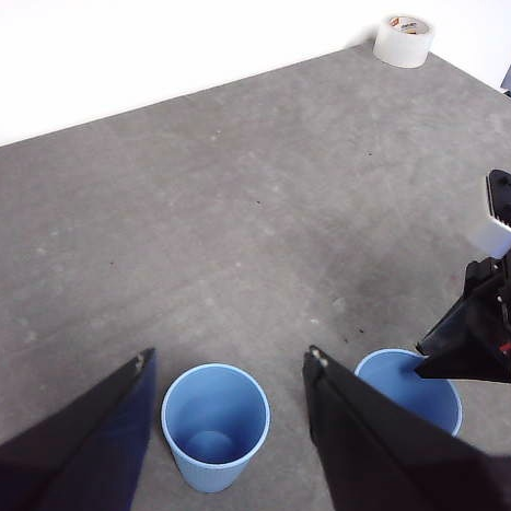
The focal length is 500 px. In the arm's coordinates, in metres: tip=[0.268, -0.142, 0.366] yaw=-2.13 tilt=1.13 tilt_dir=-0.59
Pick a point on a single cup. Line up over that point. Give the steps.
Single cup: at (215, 428)
Spot straight below the gripper: below the picture
Gap right in the picture ≈ 0.002 m
Gap up in the picture ≈ 0.149 m
Picture right, in the arm's axes = (cos(yaw), sin(yaw)) = (cos(-2.13), sin(-2.13)) = (-0.531, -0.848)
Picture up, in the arm's axes = (-sin(yaw), cos(yaw)) = (0.848, -0.531)
Move = gap right × picture right + gap up × picture up = 0.002 × (-0.531, -0.848) + 0.149 × (0.848, -0.531) = (0.125, -0.081) m
Target = tip + move = (0.268, -0.142) + (0.125, -0.081) = (0.393, -0.223) m
Length of the move = √(0.125² + (-0.081)²) = 0.149 m
Lined up before the move (within 0.02 m)? 0.149 ≥ 0.02, so no
